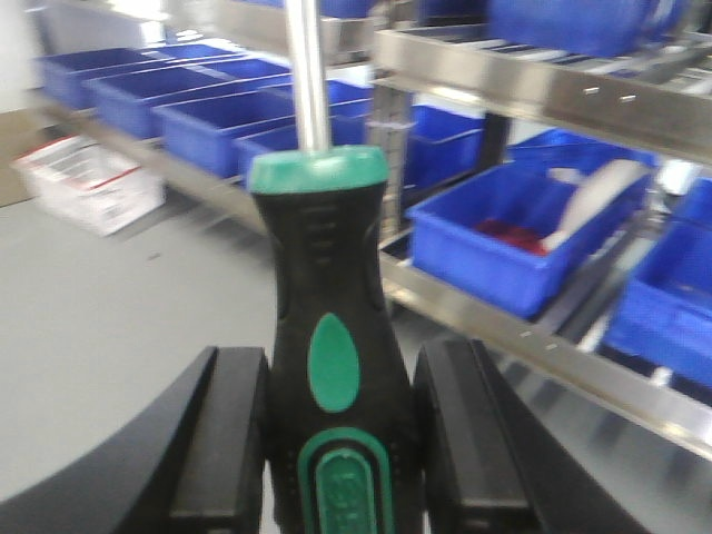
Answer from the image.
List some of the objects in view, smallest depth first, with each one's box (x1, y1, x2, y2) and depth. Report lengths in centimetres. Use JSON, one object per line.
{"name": "metal rack", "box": [370, 24, 712, 459], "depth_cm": 82.2}
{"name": "blue plastic bin", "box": [604, 220, 712, 387], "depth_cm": 106.2}
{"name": "blue plastic bin", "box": [407, 162, 650, 317], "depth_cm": 126.8}
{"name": "blue plastic bin", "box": [508, 128, 657, 175], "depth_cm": 154.4}
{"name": "metal rack", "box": [33, 95, 265, 234], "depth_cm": 173.8}
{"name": "blue plastic bin", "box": [156, 92, 295, 178], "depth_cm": 174.3}
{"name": "blue plastic bin", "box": [235, 117, 365, 187], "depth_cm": 174.7}
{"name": "blue plastic bin", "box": [404, 106, 483, 189], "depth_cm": 179.1}
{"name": "blue plastic bin", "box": [88, 66, 290, 139], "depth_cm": 201.1}
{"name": "blue plastic bin", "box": [39, 48, 166, 109], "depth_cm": 227.2}
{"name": "white basket", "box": [14, 137, 165, 236], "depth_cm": 227.4}

